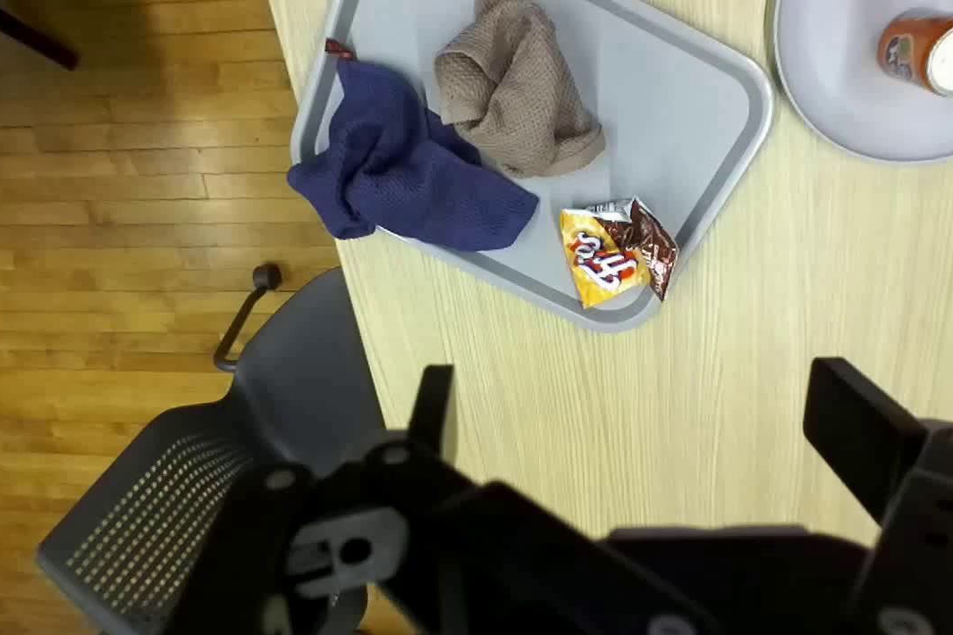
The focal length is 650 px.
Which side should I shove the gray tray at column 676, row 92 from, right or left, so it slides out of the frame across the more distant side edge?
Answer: right
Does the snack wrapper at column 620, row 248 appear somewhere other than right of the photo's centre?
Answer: no
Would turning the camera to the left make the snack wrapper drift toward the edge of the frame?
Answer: yes
